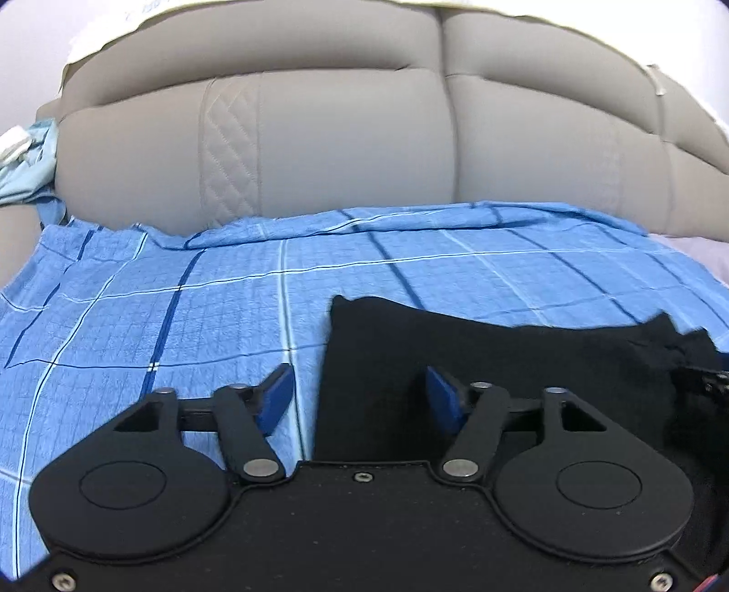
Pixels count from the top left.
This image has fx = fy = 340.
Pixel (436, 15) is more remote from the camera than pixel (485, 436) by 0.376 m.
Looking through the camera, pixel (264, 83) is about 0.426 m away.
The camera sees pixel (461, 53) at a depth of 0.467 m.
From pixel (264, 83) to pixel (353, 125) it is 0.154 m.
From the viewpoint of this photo, pixel (353, 125) is 0.445 m away.
The estimated depth of pixel (395, 179) from the camera is 0.487 m.
Looking through the camera, pixel (303, 61) is about 0.430 m away.
